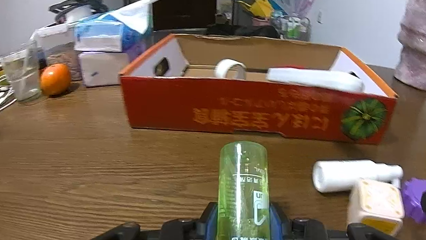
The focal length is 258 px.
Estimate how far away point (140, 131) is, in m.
0.298
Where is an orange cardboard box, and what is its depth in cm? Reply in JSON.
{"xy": [256, 117], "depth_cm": 28.6}
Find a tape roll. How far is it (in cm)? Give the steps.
Position in the image: (230, 65)
Endpoints: (215, 68), (246, 69)
Size in the image = √((246 - 215)² + (69 - 68)²) = 31 px
True size ≈ 4.8 cm
Depth = focal length × true size / size in the image = 258 × 4.8 / 31 = 39.9 cm
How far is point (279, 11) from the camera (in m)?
2.078
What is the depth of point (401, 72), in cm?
54.2
